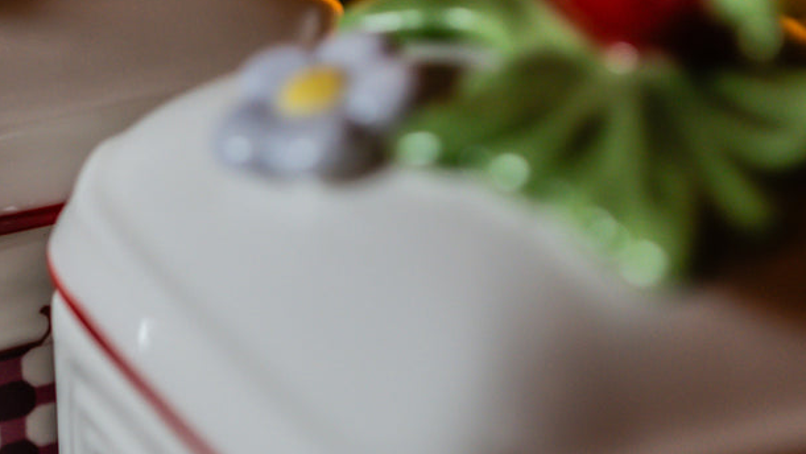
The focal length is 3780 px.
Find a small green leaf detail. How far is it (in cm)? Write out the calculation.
Location: (603, 108)
Opposite edges: (347, 9), (786, 173)
Size in the image = √((786 − 347)² + (173 − 9)²) = 469 px
True size ≈ 4.1 cm
Depth = focal length × true size ÷ size in the image = 3780 × 4.1 ÷ 469 = 33.0 cm
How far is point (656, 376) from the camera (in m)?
0.32
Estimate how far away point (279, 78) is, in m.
0.35
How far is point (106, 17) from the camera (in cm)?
38.3
